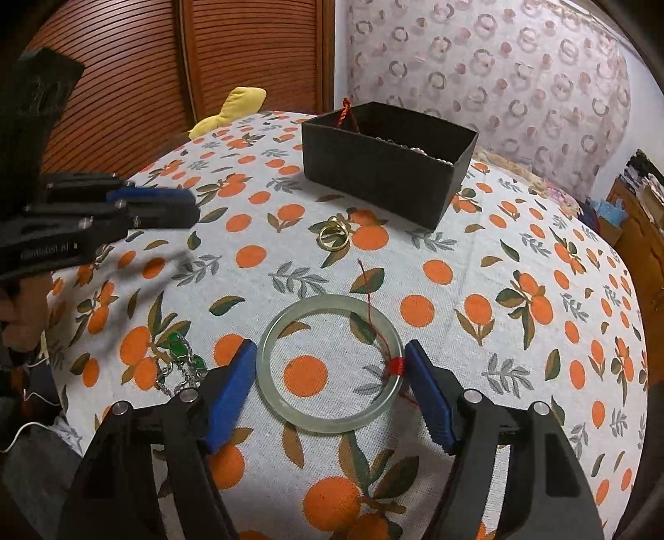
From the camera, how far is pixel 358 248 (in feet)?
0.556

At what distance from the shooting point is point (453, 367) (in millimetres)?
118

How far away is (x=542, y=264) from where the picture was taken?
0.163m

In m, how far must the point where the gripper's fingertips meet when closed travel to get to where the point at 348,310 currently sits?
0.024

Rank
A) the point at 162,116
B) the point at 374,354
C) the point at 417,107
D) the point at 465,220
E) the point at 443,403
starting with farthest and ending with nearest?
1. the point at 417,107
2. the point at 162,116
3. the point at 465,220
4. the point at 374,354
5. the point at 443,403

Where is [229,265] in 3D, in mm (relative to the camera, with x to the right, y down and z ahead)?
(-67, -10, 161)

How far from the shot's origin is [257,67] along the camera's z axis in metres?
0.709

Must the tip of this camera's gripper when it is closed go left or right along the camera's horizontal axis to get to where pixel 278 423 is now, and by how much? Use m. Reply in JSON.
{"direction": "left", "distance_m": 0.025}

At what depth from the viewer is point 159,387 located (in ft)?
0.353

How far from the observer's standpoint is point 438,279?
0.503 feet

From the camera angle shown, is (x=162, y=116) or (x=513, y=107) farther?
(x=513, y=107)

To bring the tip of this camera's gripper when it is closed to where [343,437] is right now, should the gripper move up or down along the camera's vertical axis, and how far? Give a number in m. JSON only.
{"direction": "down", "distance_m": 0.033}

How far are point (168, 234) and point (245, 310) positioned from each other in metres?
0.114

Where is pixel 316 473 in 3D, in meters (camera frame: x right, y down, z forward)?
(-0.006, 0.084, 0.088)

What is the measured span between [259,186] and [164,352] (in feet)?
0.547

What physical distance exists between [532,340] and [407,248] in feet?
0.354

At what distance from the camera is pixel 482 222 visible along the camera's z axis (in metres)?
0.192

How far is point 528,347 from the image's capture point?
0.120m

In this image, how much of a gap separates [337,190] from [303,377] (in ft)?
0.521

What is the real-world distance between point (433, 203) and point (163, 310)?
0.195m

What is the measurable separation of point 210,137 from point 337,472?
0.437 m

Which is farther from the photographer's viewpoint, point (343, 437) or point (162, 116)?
point (162, 116)

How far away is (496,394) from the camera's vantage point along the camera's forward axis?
106mm

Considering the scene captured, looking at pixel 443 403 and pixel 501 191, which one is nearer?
pixel 443 403

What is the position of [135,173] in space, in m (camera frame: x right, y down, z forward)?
(-0.630, -0.345, 0.592)

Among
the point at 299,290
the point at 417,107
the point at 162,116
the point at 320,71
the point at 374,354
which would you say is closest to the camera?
the point at 374,354

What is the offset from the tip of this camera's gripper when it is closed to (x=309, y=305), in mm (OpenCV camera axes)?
(-13, -23, 9)
